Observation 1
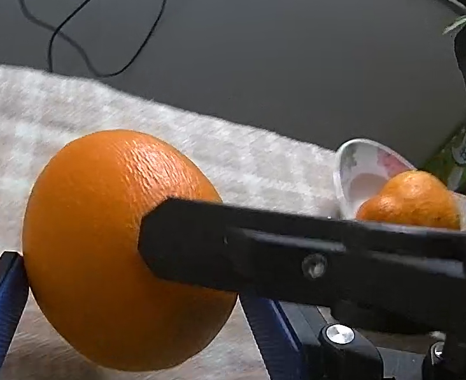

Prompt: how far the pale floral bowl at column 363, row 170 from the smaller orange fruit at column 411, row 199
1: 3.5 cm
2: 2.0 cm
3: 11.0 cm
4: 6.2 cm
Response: 4

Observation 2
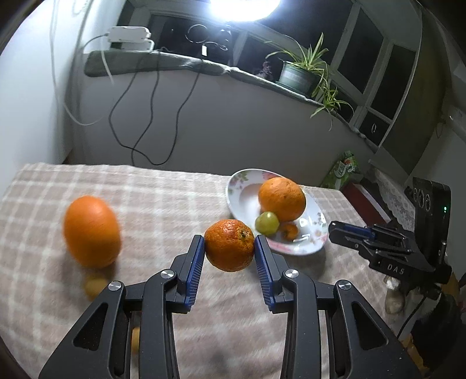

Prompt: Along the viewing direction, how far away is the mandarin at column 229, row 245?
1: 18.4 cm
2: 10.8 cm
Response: 2

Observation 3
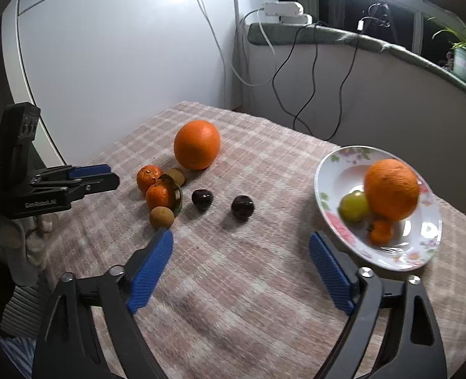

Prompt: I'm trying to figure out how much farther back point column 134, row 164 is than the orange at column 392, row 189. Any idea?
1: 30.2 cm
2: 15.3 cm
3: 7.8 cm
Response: 2

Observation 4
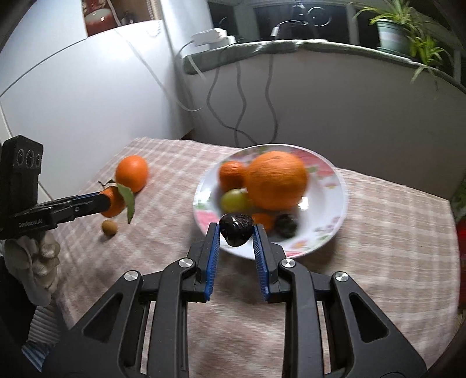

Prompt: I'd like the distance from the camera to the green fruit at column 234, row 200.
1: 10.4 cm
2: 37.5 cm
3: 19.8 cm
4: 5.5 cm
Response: 3

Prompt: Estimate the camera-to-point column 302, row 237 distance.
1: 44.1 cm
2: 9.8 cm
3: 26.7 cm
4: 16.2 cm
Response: 4

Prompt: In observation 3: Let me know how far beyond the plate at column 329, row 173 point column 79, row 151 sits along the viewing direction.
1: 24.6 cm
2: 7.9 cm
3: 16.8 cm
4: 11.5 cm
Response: 4

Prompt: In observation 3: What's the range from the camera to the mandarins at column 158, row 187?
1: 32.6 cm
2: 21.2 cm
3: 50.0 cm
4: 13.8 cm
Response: 2

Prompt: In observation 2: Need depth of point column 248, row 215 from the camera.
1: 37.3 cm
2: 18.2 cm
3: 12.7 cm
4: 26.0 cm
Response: 4

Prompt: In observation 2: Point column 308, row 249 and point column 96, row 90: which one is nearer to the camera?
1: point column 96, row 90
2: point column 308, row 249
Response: 2

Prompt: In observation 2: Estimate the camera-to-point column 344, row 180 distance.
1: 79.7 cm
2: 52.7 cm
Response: 1

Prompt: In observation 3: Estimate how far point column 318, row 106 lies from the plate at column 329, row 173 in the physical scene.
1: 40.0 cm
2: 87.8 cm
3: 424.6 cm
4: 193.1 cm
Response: 1

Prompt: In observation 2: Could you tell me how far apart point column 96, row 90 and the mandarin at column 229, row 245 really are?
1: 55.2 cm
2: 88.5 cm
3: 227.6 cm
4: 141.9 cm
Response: 1

